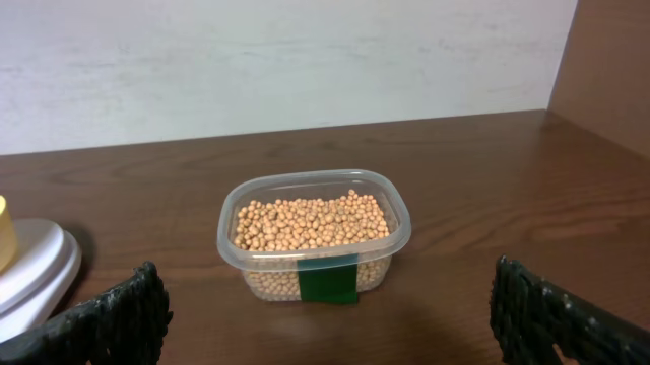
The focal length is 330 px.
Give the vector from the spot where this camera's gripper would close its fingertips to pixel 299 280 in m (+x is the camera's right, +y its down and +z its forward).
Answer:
(-0.018, 0.044, 0.166)

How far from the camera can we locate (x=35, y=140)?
0.56 m

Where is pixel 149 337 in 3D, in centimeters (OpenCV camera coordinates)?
(-4.7, 4.3, 8.9)

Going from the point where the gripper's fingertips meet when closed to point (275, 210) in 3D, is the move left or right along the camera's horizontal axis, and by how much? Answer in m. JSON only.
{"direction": "left", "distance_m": 0.044}

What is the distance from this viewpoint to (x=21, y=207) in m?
0.46

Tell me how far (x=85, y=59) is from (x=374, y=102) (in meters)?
0.48

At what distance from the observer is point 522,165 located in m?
0.47

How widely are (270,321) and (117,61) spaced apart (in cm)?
48.2

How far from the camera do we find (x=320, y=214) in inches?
12.00

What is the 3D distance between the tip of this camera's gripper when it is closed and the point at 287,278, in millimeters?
172

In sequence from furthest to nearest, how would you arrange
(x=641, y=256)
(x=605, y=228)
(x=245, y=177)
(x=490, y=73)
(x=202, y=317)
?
(x=490, y=73), (x=245, y=177), (x=605, y=228), (x=641, y=256), (x=202, y=317)

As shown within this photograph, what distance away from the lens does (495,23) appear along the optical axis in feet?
1.85

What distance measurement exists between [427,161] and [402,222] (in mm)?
256

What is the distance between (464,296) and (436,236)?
79 mm

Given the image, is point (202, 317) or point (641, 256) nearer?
point (202, 317)

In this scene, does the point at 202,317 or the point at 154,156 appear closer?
the point at 202,317

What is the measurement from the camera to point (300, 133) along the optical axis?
615mm

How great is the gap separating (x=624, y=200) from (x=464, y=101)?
31.2 centimetres

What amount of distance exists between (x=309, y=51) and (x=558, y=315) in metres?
0.54

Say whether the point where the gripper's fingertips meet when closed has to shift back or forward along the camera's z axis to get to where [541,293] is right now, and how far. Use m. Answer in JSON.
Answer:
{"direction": "back", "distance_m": 0.023}

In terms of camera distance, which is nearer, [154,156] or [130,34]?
[130,34]

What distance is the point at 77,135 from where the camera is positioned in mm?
569

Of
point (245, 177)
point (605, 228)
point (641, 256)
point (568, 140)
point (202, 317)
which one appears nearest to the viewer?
point (202, 317)

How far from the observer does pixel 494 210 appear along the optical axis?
1.264 ft

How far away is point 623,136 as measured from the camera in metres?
0.52

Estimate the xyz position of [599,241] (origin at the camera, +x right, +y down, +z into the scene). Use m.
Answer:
(0.283, 0.062, 0.332)

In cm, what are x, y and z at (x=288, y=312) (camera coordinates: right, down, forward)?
(-2.8, 11.4, 28.4)
